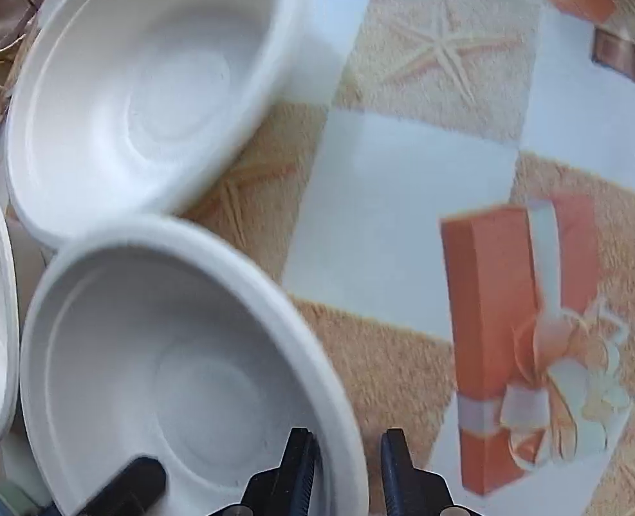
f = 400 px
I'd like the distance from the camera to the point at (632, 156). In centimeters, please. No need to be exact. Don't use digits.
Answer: ten centimetres
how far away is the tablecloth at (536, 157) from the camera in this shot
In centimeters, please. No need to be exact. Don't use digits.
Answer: eleven centimetres
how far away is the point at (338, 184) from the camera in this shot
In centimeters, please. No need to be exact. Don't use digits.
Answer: thirteen centimetres
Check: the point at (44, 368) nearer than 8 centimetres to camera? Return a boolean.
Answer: false
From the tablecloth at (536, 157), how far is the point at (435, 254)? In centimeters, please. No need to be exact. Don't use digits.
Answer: five centimetres
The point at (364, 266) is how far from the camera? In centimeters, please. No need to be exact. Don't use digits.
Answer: twelve centimetres
